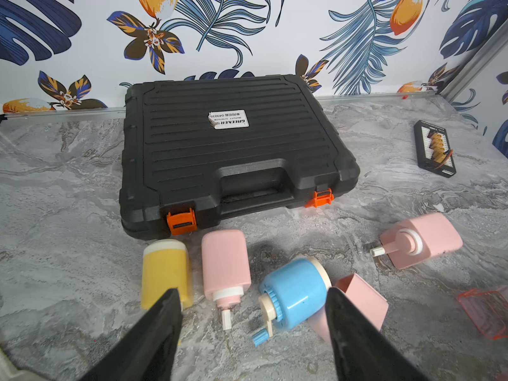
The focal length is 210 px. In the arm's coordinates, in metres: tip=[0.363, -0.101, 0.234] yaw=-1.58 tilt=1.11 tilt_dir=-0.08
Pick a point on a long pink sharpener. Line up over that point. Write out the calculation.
Long pink sharpener: at (223, 260)
Where the gripper would land: (230, 333)
Gap right in the image ~ -0.016 m
Gap up in the image ~ 0.061 m
Image right, in the arm's axes = (cos(yaw), sin(yaw)) = (cos(-1.58), sin(-1.58)) = (-0.009, -1.000)
Image up, in the arm's axes = (-sin(yaw), cos(yaw)) = (1.000, -0.009)
Move = gap right * image right + gap up * image up = -0.016 * (-0.009, -1.000) + 0.061 * (1.000, -0.009) = (0.061, 0.015) m
New position = tip + move = (0.363, -0.101) + (0.061, 0.015) = (0.424, -0.086) m
Distance to move = sqrt(0.061**2 + 0.015**2) = 0.063 m
Lined up before the move (within 0.02 m)? 0.063 >= 0.02, so no
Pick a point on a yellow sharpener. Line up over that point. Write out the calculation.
Yellow sharpener: at (164, 277)
Where the gripper would land: (230, 333)
Gap right in the image ~ -0.075 m
Gap up in the image ~ 0.041 m
Image right, in the arm's axes = (cos(yaw), sin(yaw)) = (cos(-1.58), sin(-1.58)) = (-0.009, -1.000)
Image up, in the arm's axes = (-sin(yaw), cos(yaw)) = (1.000, -0.009)
Move = gap right * image right + gap up * image up = -0.075 * (-0.009, -1.000) + 0.041 * (1.000, -0.009) = (0.042, 0.075) m
New position = tip + move = (0.363, -0.101) + (0.042, 0.075) = (0.405, -0.026) m
Distance to move = sqrt(0.042**2 + 0.075**2) = 0.086 m
Lined up before the move (within 0.02 m)? 0.086 >= 0.02, so no
